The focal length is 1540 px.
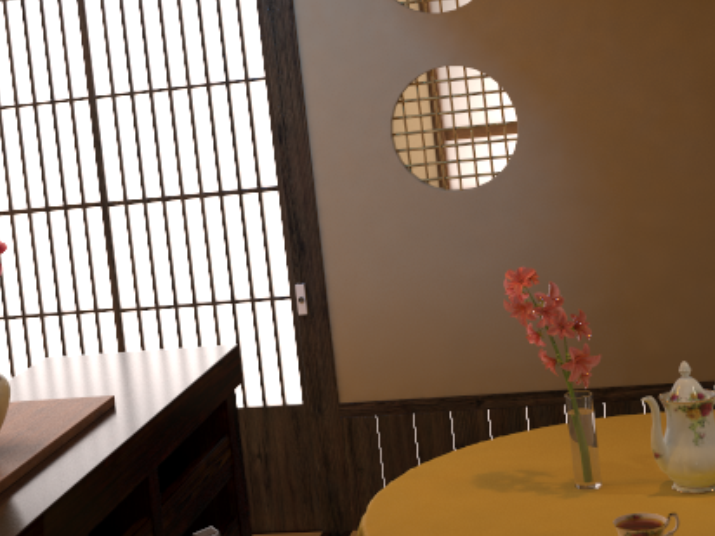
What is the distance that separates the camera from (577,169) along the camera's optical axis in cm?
509

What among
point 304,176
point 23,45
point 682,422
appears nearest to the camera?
point 682,422

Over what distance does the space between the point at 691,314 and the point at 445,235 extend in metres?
0.83

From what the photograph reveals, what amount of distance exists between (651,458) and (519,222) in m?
1.83

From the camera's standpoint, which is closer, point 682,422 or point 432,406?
point 682,422

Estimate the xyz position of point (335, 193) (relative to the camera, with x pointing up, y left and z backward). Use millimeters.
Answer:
(254, 74, -5231)

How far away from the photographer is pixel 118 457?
281cm

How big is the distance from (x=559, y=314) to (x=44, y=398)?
110 cm

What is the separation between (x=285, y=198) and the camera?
525cm

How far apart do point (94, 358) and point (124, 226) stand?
12.0 feet

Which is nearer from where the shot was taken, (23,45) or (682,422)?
(682,422)

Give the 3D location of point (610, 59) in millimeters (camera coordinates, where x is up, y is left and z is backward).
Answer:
(677, -817, -5014)

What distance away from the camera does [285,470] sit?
5430mm

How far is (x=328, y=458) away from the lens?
5374mm

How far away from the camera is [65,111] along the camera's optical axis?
741 centimetres

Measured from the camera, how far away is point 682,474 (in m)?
3.12

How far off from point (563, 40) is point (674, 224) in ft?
2.27

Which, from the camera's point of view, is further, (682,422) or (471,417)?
(471,417)

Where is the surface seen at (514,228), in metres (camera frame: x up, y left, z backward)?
(0.14, -0.52, -5.15)

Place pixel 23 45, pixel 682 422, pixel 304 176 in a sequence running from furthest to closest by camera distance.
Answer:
pixel 23 45 > pixel 304 176 > pixel 682 422

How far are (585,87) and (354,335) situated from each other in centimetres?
114

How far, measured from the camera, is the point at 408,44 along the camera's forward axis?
511 cm

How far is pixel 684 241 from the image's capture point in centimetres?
507
